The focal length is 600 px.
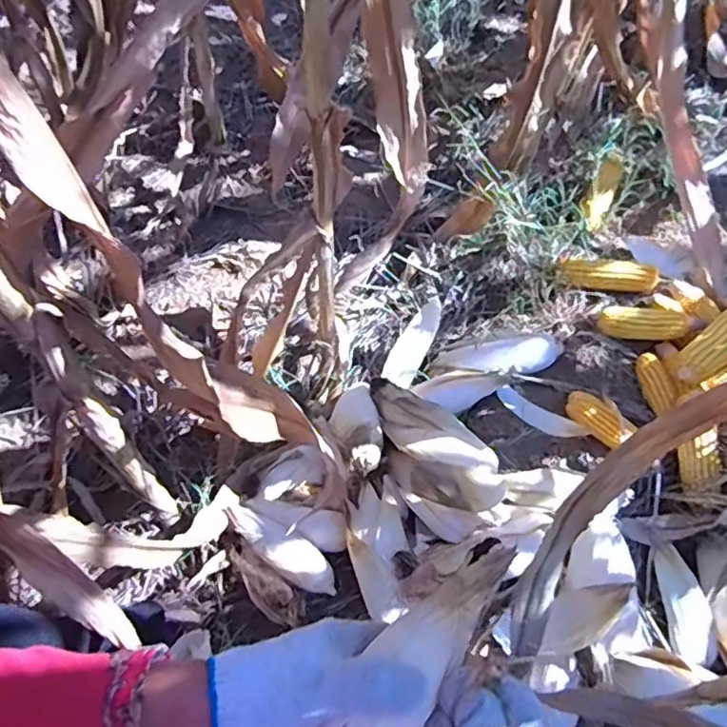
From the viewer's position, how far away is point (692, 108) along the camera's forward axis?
139.3 cm

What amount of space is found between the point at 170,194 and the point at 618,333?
2.933ft

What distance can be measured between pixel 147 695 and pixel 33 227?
0.39 meters

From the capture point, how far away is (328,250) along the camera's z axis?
773 mm

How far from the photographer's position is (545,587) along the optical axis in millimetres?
607

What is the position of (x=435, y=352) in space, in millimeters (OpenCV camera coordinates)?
(126, -19, 1057)

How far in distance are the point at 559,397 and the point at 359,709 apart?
0.71 m

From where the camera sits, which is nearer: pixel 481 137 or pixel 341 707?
pixel 341 707

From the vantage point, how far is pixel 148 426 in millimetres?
930

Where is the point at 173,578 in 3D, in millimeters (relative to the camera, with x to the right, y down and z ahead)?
(-268, 303, 852)

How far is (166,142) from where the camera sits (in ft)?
4.29

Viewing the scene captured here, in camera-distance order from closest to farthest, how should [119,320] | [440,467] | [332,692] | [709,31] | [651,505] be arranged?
[332,692]
[440,467]
[651,505]
[119,320]
[709,31]

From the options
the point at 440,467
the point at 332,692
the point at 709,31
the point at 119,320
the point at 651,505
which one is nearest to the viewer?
the point at 332,692

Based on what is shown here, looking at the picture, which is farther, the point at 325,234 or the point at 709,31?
the point at 709,31

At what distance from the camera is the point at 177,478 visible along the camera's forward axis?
0.93 m

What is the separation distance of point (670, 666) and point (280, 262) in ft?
2.27

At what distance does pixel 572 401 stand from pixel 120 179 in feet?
3.18

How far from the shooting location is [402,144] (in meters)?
0.83

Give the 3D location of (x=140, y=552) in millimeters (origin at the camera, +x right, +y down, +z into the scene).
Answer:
(-244, 207, 660)

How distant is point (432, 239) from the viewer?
46.62 inches

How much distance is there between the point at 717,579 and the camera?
0.81m

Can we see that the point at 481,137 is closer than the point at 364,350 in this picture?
No

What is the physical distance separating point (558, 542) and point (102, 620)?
414 millimetres
